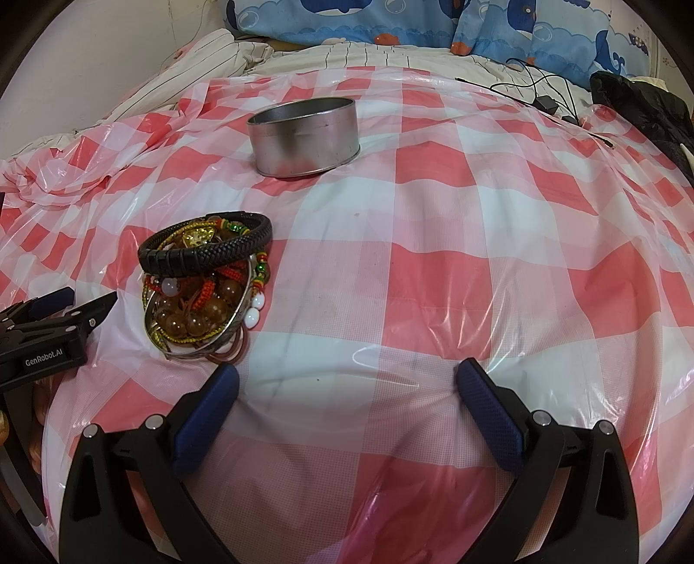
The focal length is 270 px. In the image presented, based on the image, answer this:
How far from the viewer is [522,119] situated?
22.6cm

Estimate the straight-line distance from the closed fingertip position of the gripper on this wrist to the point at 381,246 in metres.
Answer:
0.062

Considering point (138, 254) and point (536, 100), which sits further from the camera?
point (536, 100)

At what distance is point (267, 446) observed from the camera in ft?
0.272

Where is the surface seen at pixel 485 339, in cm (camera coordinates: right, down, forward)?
(5.8, 2.1, 10.2)

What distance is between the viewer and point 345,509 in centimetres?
6.8

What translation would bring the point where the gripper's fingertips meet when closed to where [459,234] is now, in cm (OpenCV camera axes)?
(5.9, -6.7, 0.5)

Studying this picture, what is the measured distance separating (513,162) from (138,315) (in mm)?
287

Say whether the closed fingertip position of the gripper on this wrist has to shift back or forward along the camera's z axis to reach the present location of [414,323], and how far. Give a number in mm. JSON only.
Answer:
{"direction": "back", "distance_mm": 19}

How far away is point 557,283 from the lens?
0.112m

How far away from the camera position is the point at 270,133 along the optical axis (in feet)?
0.567

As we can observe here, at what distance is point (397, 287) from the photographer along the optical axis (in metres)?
0.121

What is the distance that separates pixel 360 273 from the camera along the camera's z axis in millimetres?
128

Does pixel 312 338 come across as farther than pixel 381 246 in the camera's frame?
No

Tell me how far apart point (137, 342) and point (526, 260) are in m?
0.217

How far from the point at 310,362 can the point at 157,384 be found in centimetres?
7.7

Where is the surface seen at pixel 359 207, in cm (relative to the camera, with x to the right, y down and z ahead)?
(0.6, -5.0, 15.4)

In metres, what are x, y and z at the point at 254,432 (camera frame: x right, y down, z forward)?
(-0.036, 0.053, 0.086)

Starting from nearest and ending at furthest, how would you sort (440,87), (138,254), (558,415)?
1. (558,415)
2. (138,254)
3. (440,87)

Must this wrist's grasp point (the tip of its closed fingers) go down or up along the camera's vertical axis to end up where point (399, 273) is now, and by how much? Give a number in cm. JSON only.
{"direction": "up", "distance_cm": 4.5}

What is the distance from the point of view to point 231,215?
14.7cm

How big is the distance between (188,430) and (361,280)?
96 millimetres

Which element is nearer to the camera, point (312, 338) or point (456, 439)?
point (456, 439)

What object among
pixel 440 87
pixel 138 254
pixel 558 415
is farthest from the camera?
pixel 440 87

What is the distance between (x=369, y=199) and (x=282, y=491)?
6.17 inches

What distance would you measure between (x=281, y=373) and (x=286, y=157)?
165 mm

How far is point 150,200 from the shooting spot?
174 mm
